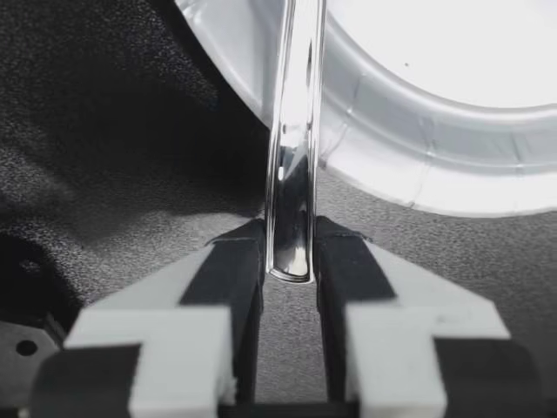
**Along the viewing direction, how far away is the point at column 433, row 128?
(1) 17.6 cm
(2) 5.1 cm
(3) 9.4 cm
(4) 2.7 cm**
1

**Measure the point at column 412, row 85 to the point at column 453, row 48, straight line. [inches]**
0.7 in

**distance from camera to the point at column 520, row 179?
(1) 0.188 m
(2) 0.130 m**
1

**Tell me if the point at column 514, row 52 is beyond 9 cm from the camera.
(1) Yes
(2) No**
1

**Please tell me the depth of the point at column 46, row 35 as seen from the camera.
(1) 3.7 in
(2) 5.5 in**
2

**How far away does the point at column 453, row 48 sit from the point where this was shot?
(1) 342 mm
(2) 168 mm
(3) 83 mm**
2

